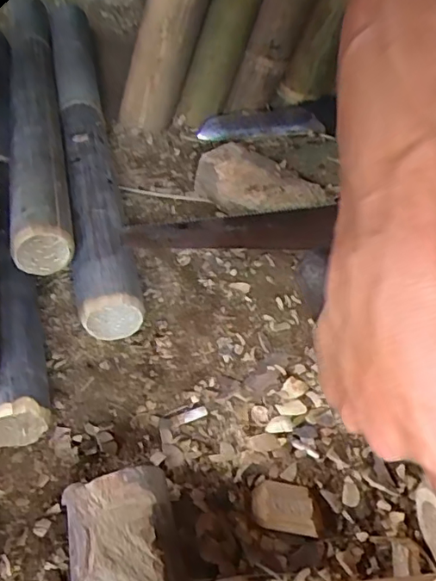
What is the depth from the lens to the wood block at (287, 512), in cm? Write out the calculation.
Opposite edges: (251, 504), (320, 517)
Physical size parallel to the image plane ≈ 5.4 cm
Apparent size = sqrt((320 - 251)^2 + (517 - 504)^2) = 70 px
Focal length ≈ 540 px
Depth = focal length * physical size / apparent size = 540 * 5.4 / 70 = 41.7 cm
